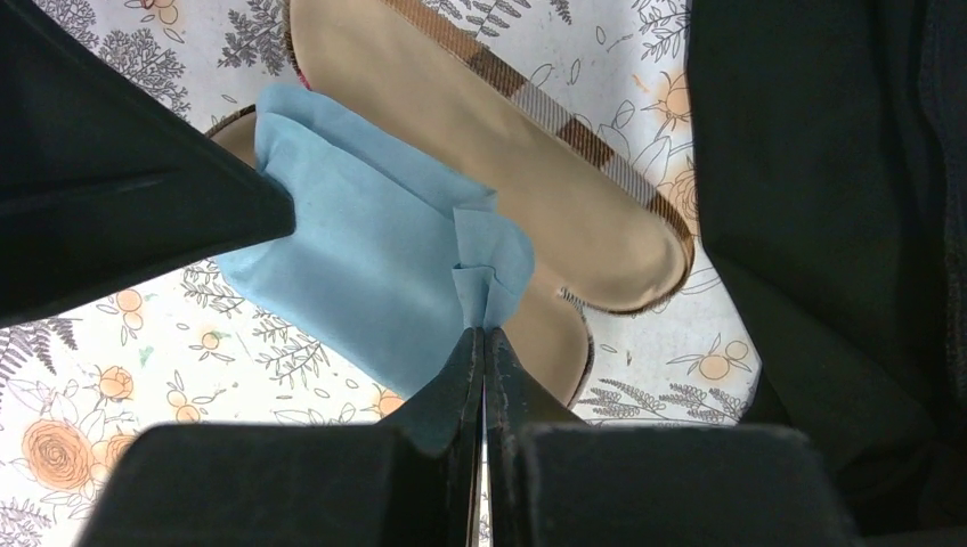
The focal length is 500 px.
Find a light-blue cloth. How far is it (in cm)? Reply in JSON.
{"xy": [400, 267], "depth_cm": 15.3}
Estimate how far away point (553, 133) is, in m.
0.175
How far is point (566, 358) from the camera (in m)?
0.191
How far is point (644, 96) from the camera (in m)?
0.183
